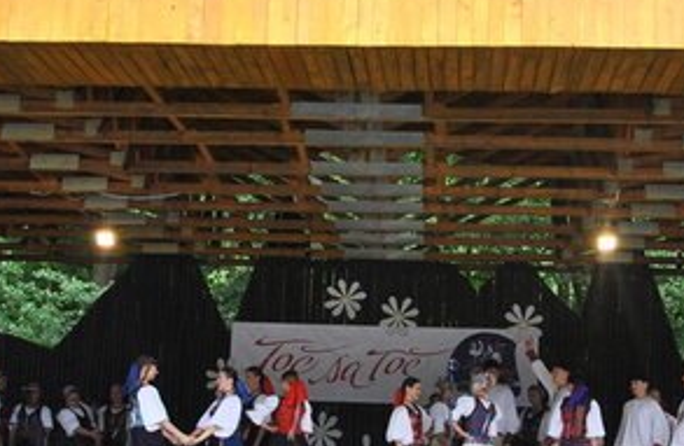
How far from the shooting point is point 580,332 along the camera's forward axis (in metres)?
14.0

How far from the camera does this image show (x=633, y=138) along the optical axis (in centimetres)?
909

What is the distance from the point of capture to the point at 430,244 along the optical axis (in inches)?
533

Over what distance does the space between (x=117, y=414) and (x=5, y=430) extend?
4.58ft

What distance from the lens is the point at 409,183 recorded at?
11.1m

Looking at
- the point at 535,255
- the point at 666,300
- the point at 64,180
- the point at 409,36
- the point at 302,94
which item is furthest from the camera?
the point at 666,300

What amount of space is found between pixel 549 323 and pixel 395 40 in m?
7.73

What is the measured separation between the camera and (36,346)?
14761mm

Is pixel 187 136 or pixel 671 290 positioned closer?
pixel 187 136

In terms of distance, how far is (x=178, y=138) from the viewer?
9498 millimetres

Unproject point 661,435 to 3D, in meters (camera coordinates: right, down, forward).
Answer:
(2.95, 1.96, 10.48)

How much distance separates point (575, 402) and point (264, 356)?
15.6ft

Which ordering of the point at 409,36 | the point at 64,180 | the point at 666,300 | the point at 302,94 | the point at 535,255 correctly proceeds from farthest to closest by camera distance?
the point at 666,300, the point at 535,255, the point at 64,180, the point at 302,94, the point at 409,36

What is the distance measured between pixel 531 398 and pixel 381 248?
105 inches

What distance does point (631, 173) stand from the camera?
9.79m

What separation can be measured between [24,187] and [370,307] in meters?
4.63

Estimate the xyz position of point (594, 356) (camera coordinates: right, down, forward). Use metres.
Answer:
(3.09, 1.63, 13.97)

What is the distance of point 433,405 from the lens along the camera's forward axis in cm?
1157

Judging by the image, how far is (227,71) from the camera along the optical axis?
24.5 feet

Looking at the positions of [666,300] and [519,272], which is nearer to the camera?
[519,272]

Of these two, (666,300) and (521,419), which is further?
(666,300)

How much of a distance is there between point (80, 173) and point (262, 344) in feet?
12.4

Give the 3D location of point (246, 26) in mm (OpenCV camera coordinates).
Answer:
(-571, -1171, 7037)
